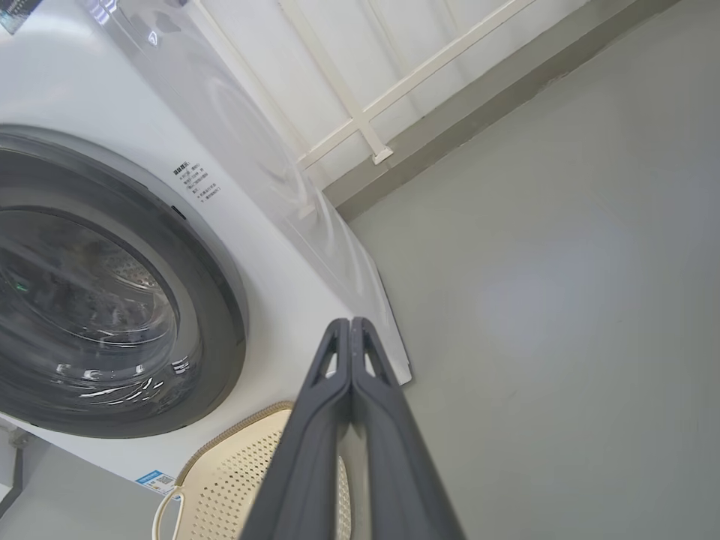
[request] I want the one farther from the camera, the spot at pixel (484, 188) or the spot at pixel (417, 175). Answer in JSON.
[reply] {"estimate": "spot at pixel (417, 175)"}
[request] Find the depth of the spot at pixel (418, 30). Give it in cm. Answer in JSON.
[reply] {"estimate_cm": 106.3}
[request] So is the spot at pixel (206, 415) further from the camera than 100 cm, would you say? Answer in JSON.
[reply] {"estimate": false}
